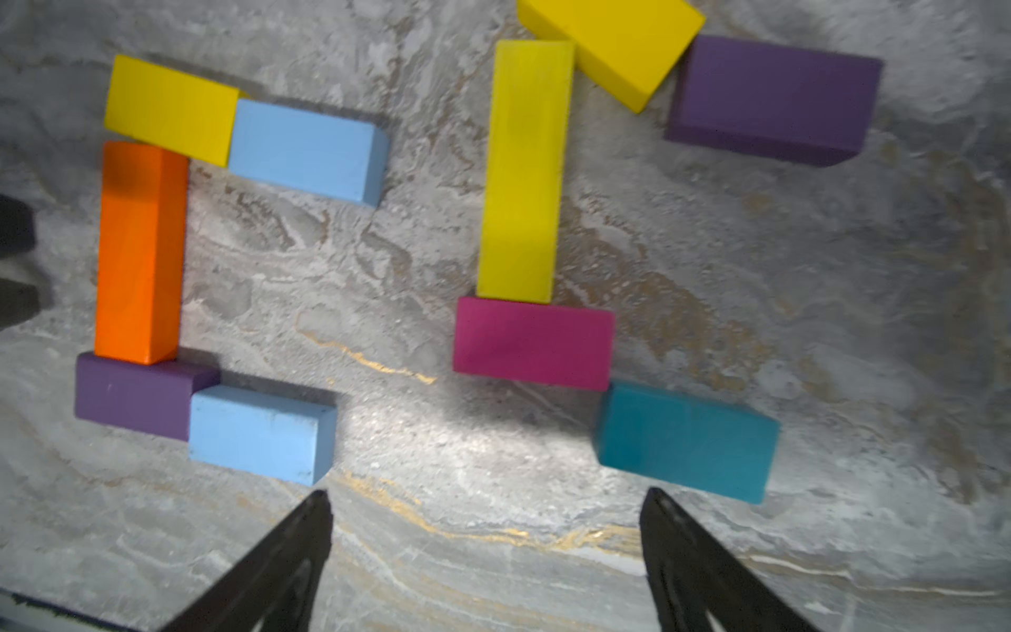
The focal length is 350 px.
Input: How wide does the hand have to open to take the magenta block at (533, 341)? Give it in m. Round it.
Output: Somewhere near 0.03 m.
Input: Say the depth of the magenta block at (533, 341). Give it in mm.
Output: Maybe 136 mm.
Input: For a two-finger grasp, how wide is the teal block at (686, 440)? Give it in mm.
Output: Close to 31 mm.
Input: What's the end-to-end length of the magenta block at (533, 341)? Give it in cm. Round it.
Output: It's about 6 cm long.
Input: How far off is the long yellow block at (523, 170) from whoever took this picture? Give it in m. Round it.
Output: 0.13 m or so.
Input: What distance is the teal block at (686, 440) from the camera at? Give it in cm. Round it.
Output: About 13 cm.
